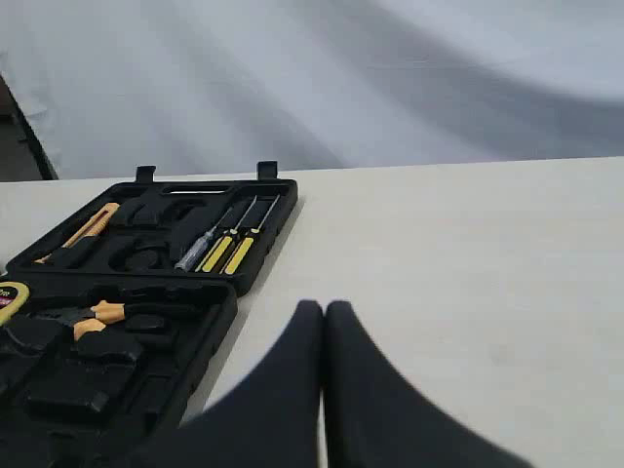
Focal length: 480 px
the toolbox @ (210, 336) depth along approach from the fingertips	213 mm
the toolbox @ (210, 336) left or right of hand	Left
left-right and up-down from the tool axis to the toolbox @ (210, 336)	Left: 76 mm, down: 142 mm
